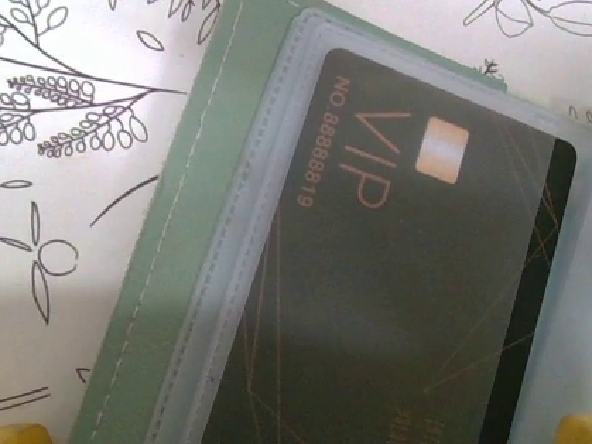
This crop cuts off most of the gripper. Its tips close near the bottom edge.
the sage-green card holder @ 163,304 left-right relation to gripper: Left.
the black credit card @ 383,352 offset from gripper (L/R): Right 1.5 cm.
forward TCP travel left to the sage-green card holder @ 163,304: 0.8 cm.
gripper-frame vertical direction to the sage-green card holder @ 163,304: Up.
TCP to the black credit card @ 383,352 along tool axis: 0.9 cm.
